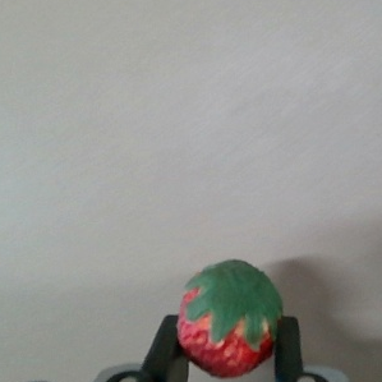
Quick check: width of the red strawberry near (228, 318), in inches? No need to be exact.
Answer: 1 in wide.
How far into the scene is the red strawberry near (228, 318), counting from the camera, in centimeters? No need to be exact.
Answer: That's 14 cm.
